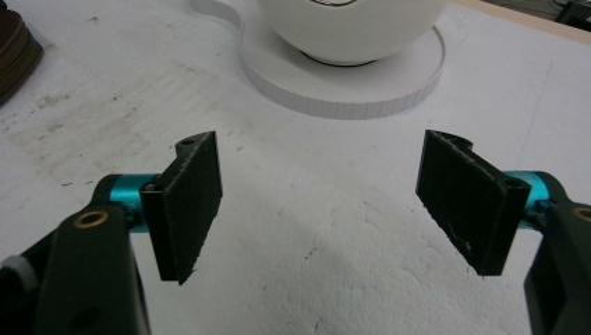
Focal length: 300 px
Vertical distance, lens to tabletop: 146 millimetres.
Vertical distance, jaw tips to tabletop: 52 millimetres.
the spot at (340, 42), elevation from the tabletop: 43 millimetres.
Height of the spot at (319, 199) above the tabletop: 0 millimetres.
